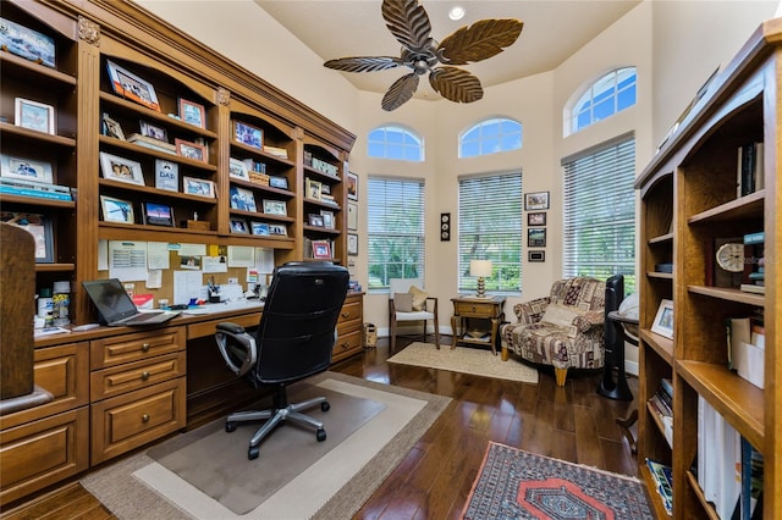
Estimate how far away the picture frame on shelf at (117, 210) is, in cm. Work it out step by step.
Edge pixels: (101, 209), (133, 209)
True size ≈ 20.5 cm
Size in pixels = 133 - 101 = 32 px
Focal length ≈ 320 px
Distance from the camera = focal length * true size / size in pixels = 320 * 20.5 / 32 = 205.0 cm
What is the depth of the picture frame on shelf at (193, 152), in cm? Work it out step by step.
Edge pixels: (174, 145), (208, 154)
True size ≈ 26.4 cm
Size in pixels = sqrt((208 - 174)^2 + (154 - 145)^2) = 35 px
Distance from the camera = focal length * true size / size in pixels = 320 * 26.4 / 35 = 241.4 cm
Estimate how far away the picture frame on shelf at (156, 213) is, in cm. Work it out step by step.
Edge pixels: (143, 214), (173, 214)
True size ≈ 21.5 cm
Size in pixels = 173 - 143 = 30 px
Distance from the camera = focal length * true size / size in pixels = 320 * 21.5 / 30 = 229.3 cm
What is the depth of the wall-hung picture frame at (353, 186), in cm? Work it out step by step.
Edge pixels: (353, 172), (352, 200)
True size ≈ 38.2 cm
Size in pixels = sqrt((353 - 352)^2 + (200 - 172)^2) = 28 px
Distance from the camera = focal length * true size / size in pixels = 320 * 38.2 / 28 = 436.6 cm
